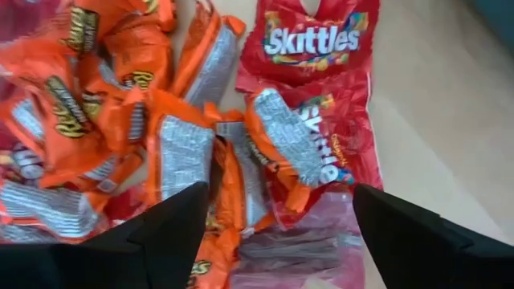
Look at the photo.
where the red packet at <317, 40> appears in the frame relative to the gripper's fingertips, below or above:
Above.
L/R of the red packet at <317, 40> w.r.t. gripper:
Right.
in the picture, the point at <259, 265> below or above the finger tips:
Below.
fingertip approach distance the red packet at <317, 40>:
52 millimetres.
